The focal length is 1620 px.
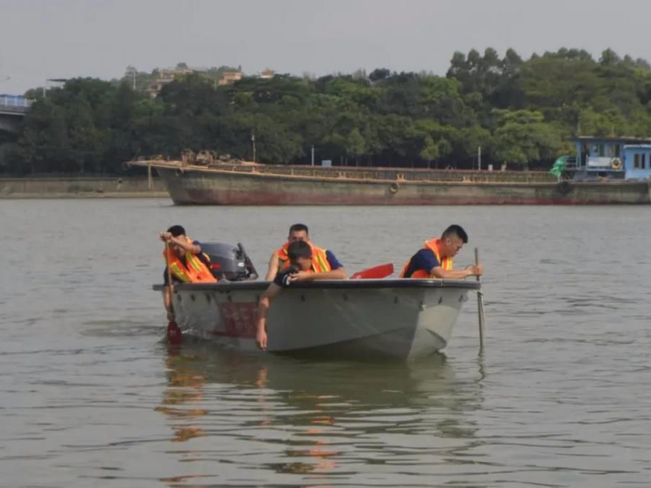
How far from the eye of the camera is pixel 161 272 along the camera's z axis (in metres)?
38.3

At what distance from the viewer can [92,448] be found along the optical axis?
13.7 m

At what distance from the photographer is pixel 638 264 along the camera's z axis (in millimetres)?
39975

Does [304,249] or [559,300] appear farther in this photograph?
[559,300]

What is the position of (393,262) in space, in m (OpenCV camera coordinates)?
(1.69, 0.46, 40.05)

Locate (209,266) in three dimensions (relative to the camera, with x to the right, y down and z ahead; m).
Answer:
(-1.57, 0.31, 21.91)

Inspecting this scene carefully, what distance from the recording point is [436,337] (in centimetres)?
1853

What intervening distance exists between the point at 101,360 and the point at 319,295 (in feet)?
11.5

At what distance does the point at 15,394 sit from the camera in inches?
669

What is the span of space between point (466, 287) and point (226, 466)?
552cm

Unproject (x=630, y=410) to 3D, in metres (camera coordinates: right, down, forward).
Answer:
(2.96, 1.62, 15.70)

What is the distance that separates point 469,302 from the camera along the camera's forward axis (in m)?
27.4

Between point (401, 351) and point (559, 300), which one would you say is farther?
point (559, 300)

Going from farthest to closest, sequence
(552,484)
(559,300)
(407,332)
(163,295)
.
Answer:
(559,300), (163,295), (407,332), (552,484)

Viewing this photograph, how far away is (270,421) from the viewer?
15176 millimetres

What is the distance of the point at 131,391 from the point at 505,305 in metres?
11.9

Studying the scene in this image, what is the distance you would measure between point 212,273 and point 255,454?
8805 mm

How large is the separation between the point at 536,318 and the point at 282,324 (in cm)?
762

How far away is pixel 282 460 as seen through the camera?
13208mm

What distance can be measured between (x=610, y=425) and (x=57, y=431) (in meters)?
5.03

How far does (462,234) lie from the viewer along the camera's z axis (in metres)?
17.8

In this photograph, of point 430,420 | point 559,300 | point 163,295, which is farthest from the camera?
point 559,300

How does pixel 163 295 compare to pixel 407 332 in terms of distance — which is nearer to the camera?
pixel 407 332
